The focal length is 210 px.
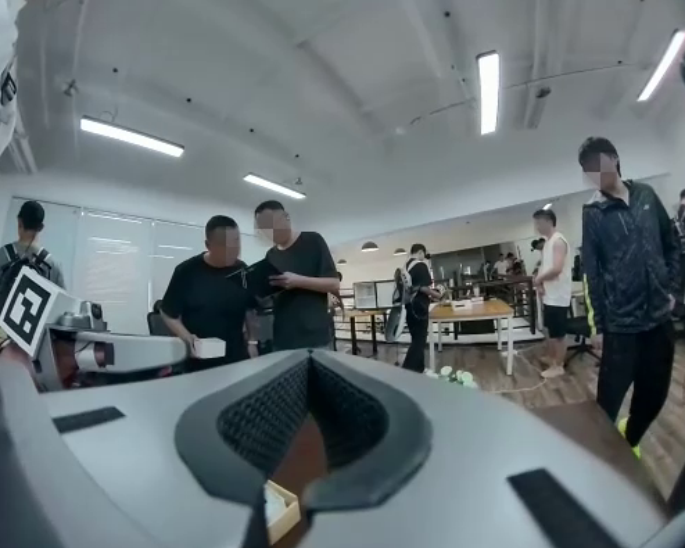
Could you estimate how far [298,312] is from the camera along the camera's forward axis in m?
1.131

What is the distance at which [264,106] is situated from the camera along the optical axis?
2.250 metres

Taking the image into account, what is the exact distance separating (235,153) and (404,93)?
284.5cm

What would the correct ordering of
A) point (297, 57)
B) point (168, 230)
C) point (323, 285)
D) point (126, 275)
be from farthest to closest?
point (168, 230)
point (126, 275)
point (297, 57)
point (323, 285)

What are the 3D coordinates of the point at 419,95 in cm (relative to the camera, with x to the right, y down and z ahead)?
(116.6, -246.3, 229.9)

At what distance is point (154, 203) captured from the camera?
2495 mm

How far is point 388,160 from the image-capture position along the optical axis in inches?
151.62

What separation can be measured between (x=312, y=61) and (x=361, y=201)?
2.838m

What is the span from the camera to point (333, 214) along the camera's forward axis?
184.86 inches

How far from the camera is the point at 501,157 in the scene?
9.349 feet

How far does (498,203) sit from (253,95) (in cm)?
404.1

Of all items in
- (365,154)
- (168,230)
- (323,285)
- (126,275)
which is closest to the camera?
(323,285)

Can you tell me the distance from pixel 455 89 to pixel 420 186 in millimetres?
1764

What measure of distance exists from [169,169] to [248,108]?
188.2 centimetres

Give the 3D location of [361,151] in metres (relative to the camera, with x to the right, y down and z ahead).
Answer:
(0.398, -2.285, 3.579)

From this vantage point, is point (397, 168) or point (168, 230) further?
point (397, 168)

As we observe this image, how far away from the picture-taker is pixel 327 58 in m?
1.714

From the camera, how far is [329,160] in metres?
3.755

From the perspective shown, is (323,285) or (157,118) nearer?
(323,285)

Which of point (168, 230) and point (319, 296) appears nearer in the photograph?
point (319, 296)

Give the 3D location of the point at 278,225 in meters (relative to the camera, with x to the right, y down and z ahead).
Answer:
(-0.365, -0.274, 1.130)

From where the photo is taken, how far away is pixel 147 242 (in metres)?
2.403

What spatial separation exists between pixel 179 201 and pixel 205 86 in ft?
6.456
